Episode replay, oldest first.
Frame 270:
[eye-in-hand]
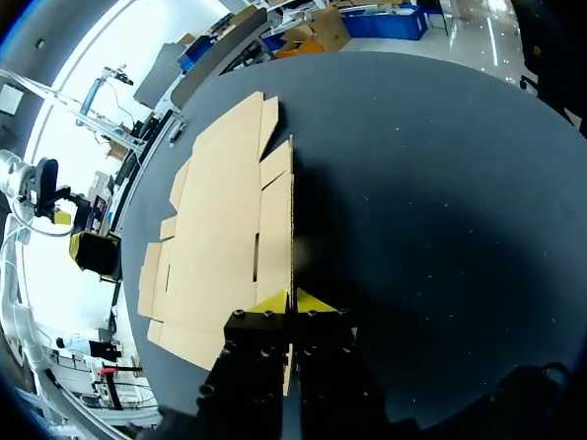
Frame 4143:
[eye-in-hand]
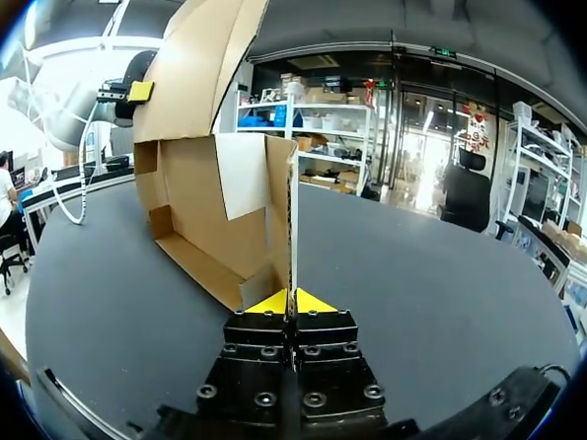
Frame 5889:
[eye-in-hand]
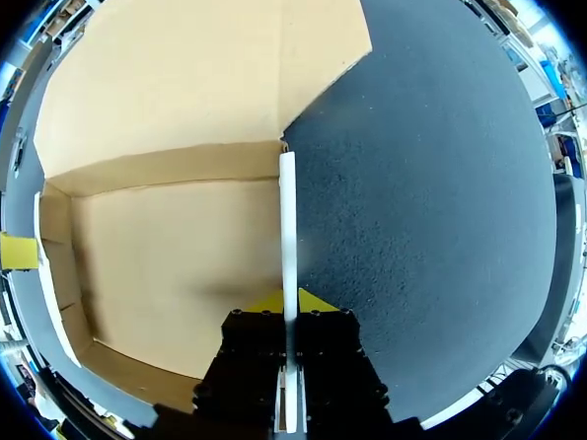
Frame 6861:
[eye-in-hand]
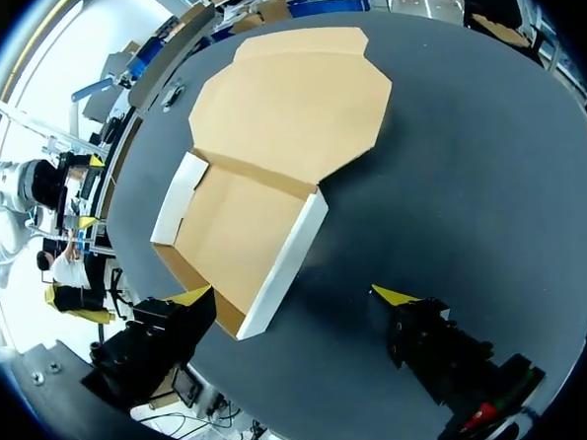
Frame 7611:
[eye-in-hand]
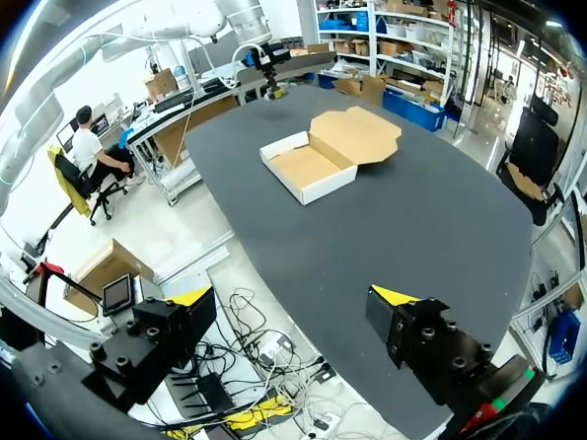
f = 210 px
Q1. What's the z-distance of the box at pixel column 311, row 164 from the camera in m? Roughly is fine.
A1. 0.50 meters.

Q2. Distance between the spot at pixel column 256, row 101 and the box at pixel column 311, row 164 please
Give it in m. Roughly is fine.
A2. Just about 0.60 meters.

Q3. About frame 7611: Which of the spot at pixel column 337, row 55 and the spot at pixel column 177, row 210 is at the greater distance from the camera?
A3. Looks like the spot at pixel column 337, row 55.

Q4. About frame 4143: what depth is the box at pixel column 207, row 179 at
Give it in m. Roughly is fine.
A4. The box at pixel column 207, row 179 sits about 0.18 meters away.

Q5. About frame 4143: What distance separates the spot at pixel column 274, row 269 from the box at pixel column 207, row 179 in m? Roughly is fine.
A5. roughly 0.10 meters

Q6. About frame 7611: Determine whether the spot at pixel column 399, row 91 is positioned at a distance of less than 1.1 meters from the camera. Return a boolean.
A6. False

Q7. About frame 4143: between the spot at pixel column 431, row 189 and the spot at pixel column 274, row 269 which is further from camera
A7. I'd go with the spot at pixel column 431, row 189.

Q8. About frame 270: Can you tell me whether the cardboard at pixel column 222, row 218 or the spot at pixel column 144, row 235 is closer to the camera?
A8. The cardboard at pixel column 222, row 218 is nearer.

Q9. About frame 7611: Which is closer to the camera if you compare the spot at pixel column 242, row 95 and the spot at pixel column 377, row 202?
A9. It's the spot at pixel column 377, row 202.

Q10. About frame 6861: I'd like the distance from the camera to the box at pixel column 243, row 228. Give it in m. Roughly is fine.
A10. Looks like 0.23 meters.

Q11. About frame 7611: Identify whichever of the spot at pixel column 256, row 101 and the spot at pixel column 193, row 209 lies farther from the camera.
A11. I think the spot at pixel column 193, row 209.

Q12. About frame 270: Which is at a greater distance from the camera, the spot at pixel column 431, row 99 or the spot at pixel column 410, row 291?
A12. It's the spot at pixel column 431, row 99.

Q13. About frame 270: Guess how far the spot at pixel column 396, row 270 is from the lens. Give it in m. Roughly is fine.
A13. Looks like 0.12 meters.

